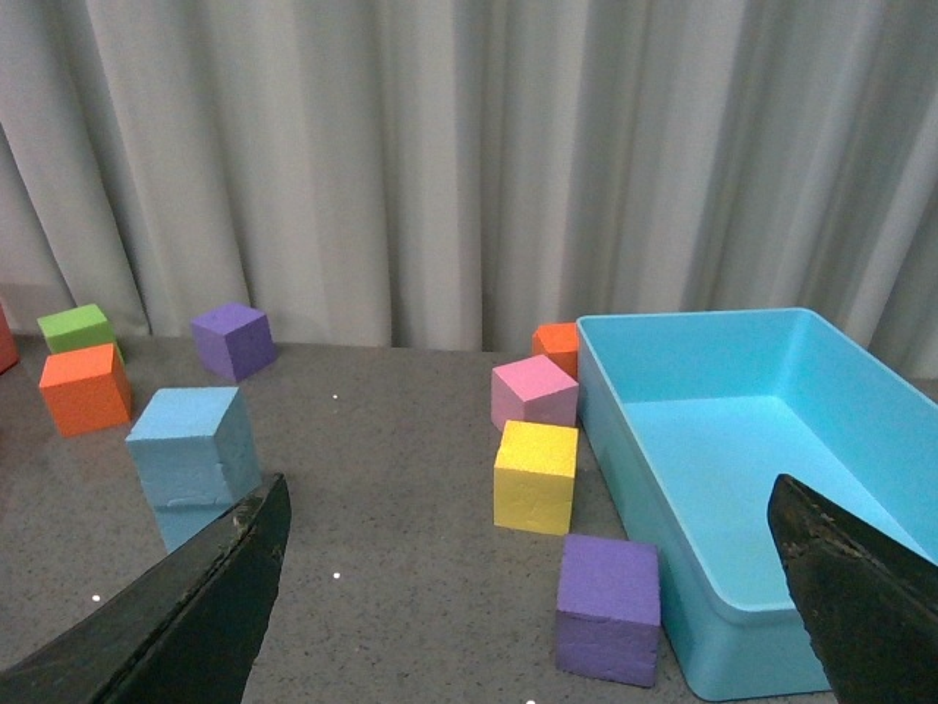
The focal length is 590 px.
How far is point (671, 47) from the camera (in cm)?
56.6
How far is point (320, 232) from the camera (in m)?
0.636
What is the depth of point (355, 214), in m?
0.626
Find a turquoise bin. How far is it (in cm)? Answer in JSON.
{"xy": [705, 404], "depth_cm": 59.7}
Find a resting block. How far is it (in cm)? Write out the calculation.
Position in the image: (236, 348)
Edges: (199, 356), (268, 327)
Apparent span = √((268 - 199)² + (356 - 327)²) = 75 px
True span ≈ 8.3 cm
Depth = focal length × true span / apparent span = 590 × 8.3 / 75 = 65.3 cm
